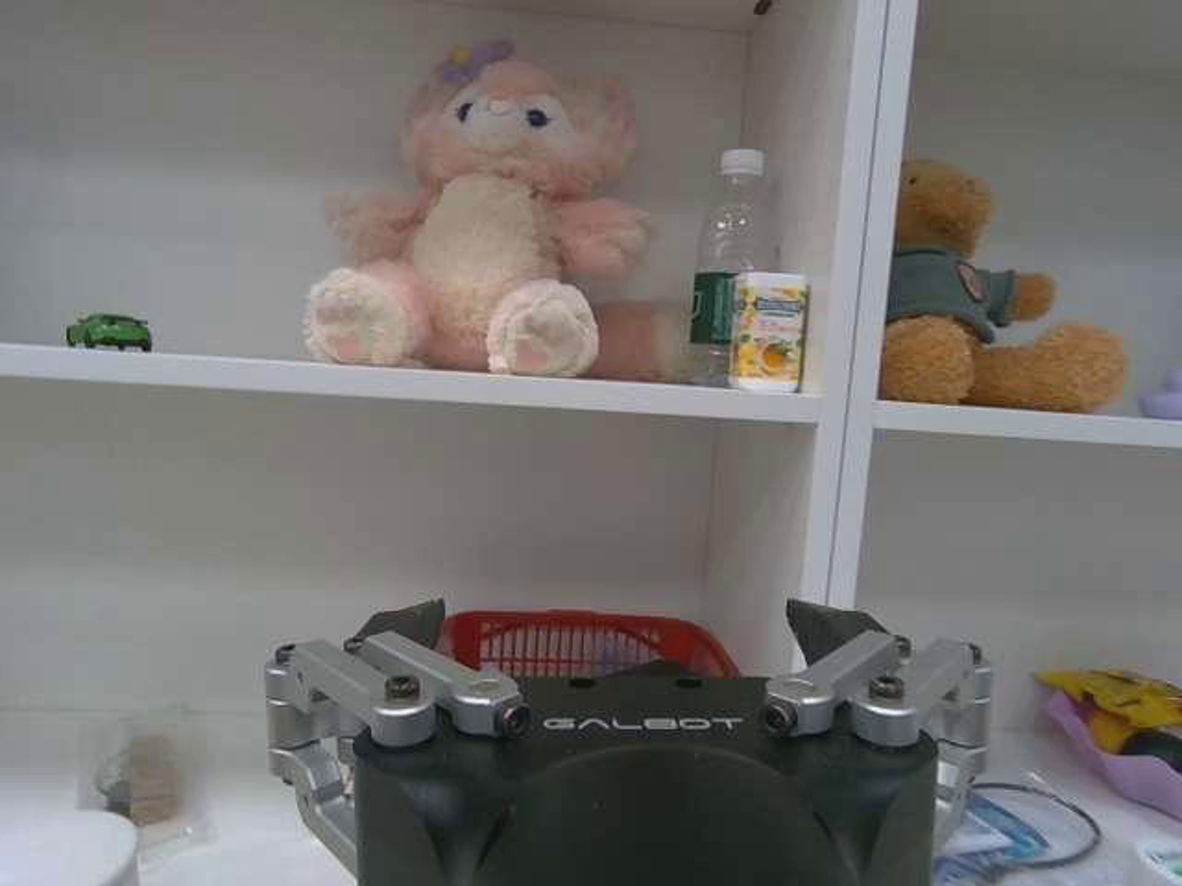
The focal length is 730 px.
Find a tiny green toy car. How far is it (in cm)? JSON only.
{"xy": [100, 331], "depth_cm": 48.2}
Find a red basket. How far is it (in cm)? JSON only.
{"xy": [523, 645], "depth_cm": 69.2}
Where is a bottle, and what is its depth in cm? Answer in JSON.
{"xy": [728, 248], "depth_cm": 53.9}
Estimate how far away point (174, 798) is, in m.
0.532
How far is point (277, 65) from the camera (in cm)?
62.6
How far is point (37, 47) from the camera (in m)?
0.610
